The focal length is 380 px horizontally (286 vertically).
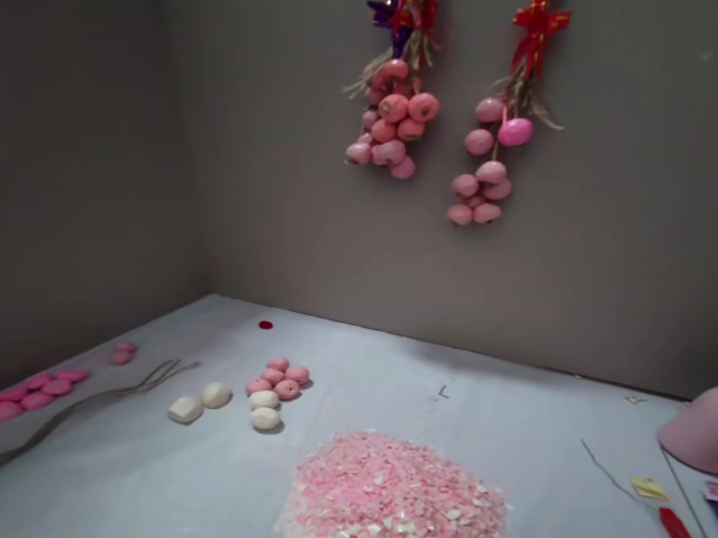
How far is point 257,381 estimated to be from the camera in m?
0.413

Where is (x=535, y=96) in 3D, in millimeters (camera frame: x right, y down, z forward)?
(157, -198, 395)

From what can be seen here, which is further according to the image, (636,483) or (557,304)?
(557,304)

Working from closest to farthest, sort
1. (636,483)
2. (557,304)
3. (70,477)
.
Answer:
(70,477) < (636,483) < (557,304)

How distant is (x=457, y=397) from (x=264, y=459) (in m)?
0.247

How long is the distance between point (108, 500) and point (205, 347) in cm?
26.2

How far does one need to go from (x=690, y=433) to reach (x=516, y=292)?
27.6cm

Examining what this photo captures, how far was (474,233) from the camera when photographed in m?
0.503

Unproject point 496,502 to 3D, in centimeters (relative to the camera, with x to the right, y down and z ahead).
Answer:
(12.4, 27.5, 29.2)

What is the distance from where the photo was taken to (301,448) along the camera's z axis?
1.106 ft

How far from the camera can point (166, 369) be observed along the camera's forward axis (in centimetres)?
44.9

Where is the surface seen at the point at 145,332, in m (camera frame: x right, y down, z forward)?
(-0.306, 0.121, 0.533)

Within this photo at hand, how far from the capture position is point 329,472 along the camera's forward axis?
29.7cm

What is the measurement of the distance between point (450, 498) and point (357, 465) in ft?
0.279

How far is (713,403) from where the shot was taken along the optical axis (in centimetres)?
36.1

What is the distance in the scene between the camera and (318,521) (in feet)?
0.833

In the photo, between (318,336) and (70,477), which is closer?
(70,477)

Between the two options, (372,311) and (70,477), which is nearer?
(70,477)

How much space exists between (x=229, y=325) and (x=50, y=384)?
23.7 cm

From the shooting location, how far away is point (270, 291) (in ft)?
2.231

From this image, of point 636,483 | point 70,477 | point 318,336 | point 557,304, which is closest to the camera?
point 70,477

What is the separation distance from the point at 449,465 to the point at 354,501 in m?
0.114

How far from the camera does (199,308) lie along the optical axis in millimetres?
632
